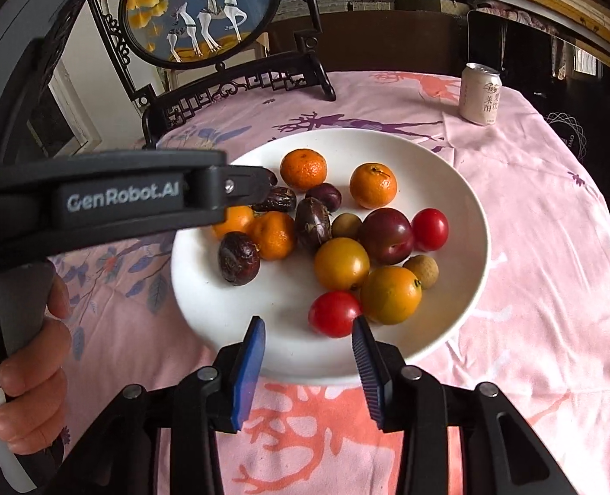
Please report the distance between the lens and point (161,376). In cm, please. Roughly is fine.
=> 17 centimeters
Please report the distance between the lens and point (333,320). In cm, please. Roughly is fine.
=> 15 centimeters
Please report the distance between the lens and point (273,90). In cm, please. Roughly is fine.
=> 51 centimeters
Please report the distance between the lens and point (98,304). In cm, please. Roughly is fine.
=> 23 centimeters
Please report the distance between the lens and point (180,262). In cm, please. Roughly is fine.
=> 20 centimeters
